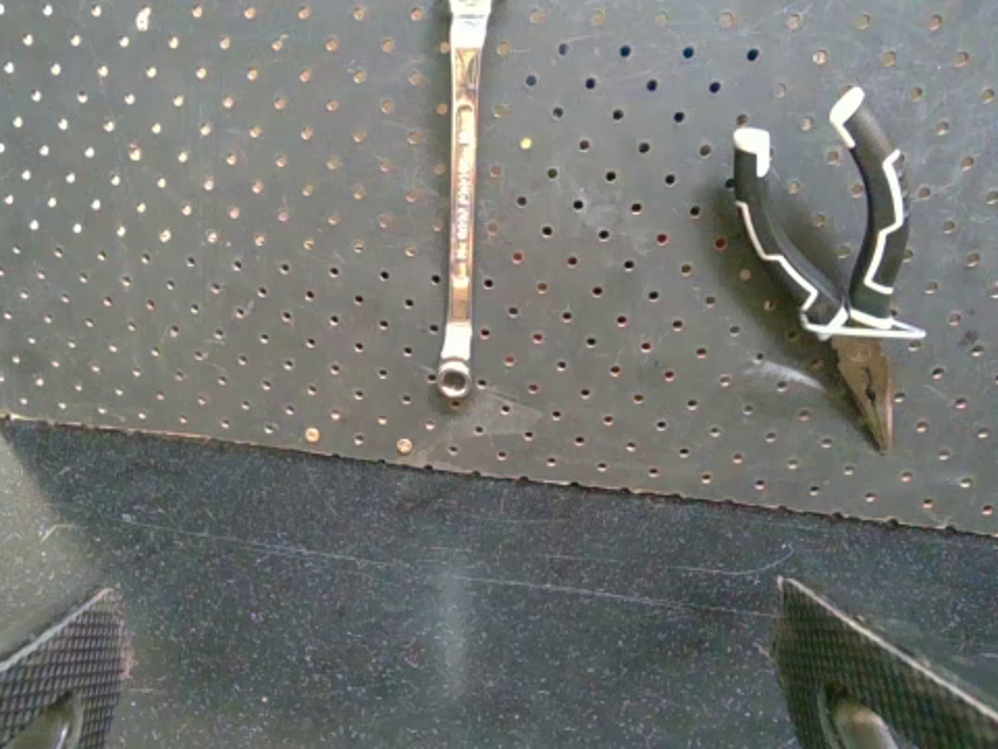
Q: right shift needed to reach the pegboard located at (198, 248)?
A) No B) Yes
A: A)
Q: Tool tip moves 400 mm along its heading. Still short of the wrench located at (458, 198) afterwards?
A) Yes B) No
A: B)
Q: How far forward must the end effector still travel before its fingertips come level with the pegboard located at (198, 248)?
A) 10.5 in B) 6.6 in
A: A)
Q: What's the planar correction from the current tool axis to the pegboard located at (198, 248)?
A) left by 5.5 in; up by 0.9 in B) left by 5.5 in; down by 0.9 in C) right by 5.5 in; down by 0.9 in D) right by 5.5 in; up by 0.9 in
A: B)
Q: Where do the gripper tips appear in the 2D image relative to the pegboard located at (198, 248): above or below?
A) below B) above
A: A)
